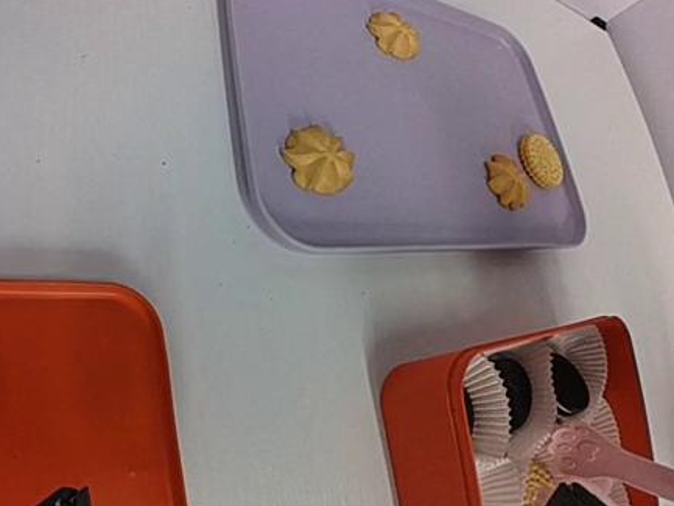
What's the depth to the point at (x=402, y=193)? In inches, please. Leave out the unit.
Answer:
12.9
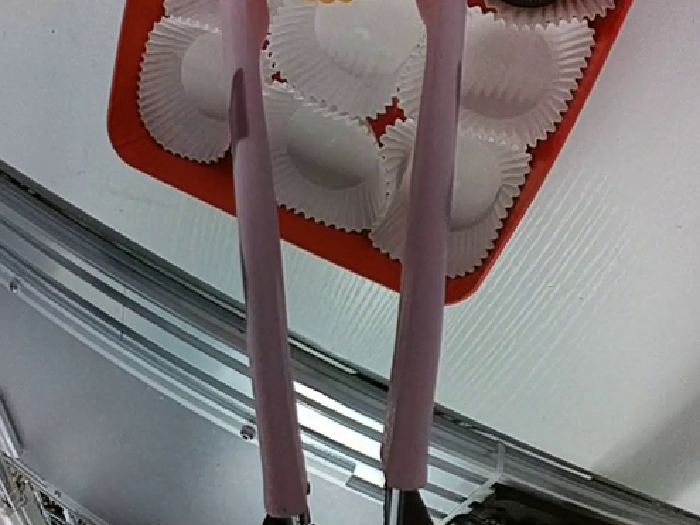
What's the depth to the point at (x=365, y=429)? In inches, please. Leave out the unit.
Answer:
12.5
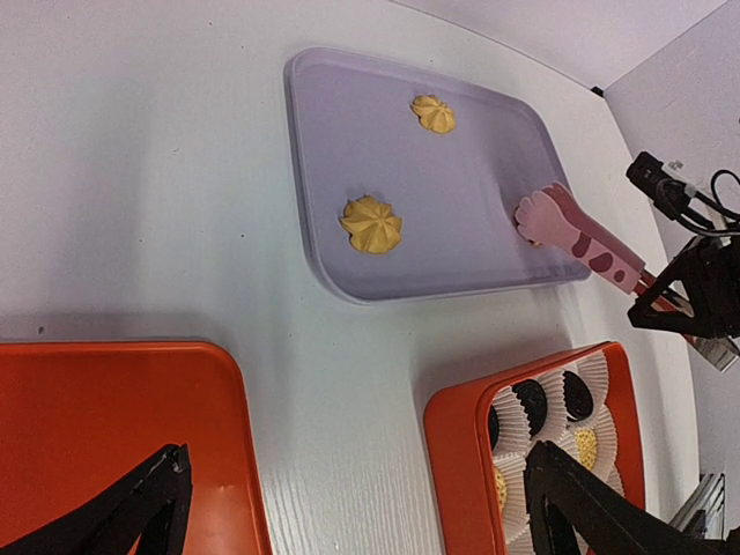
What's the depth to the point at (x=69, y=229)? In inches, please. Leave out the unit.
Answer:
7.4
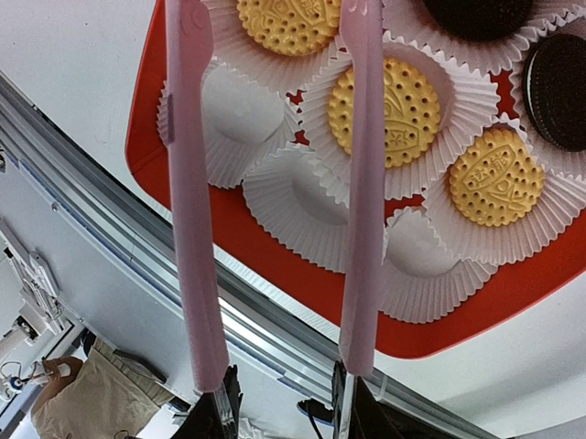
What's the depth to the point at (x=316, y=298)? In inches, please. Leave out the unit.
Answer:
6.1
